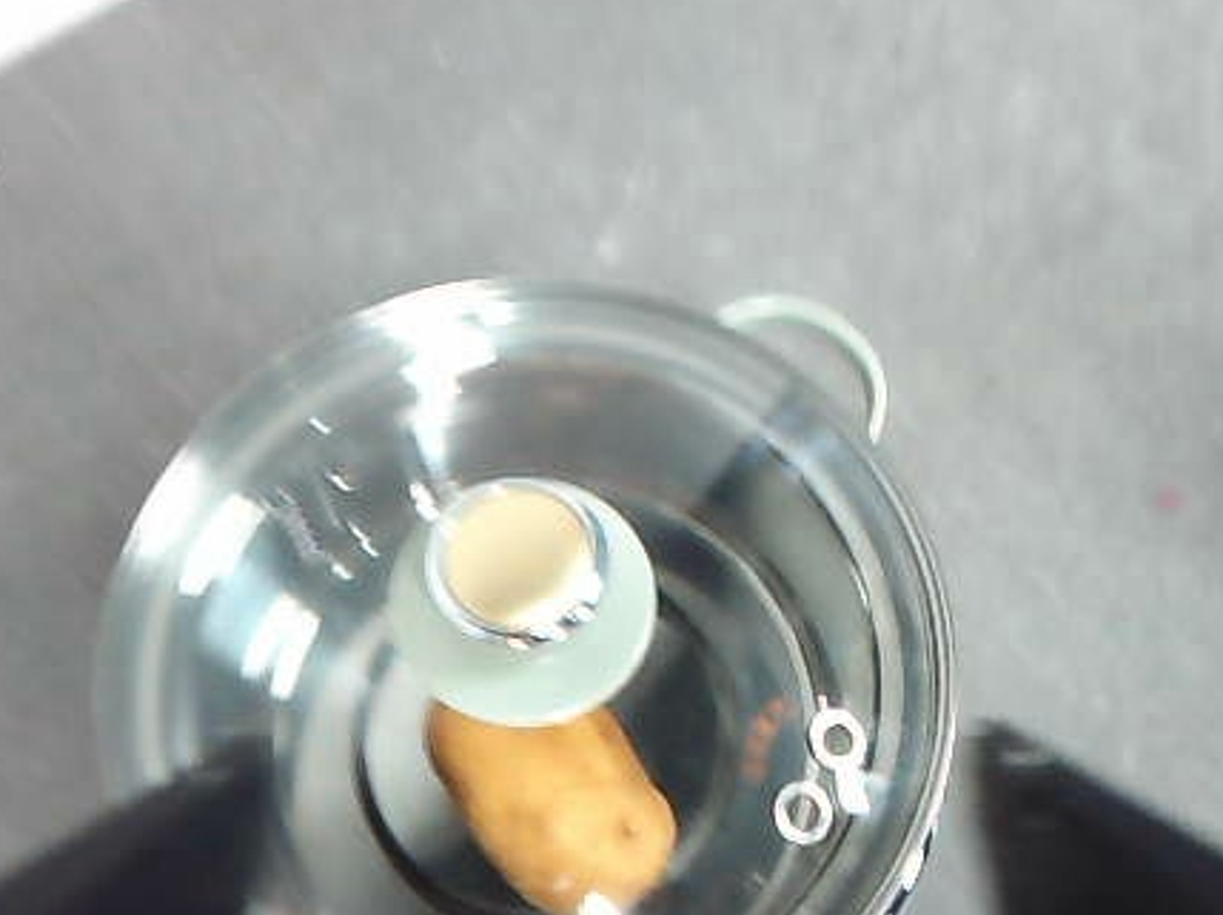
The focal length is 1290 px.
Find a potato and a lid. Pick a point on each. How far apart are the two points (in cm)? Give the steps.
Potato: at (548, 808), depth: about 39.5 cm
Lid: at (543, 679), depth: about 33.0 cm
Difference in the image plane: about 4.8 cm
Depth difference = 39.5 - 33.0 = 6.5 cm
Distance = sqrt(difference in the image plane^2 + depth difference^2) = sqrt(4.8^2 + 6.5^2) = 8.1 cm
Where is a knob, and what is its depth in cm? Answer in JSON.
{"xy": [514, 594], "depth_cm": 32.2}
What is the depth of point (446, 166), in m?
0.633
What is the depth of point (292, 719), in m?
0.412
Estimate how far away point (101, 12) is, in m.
0.676
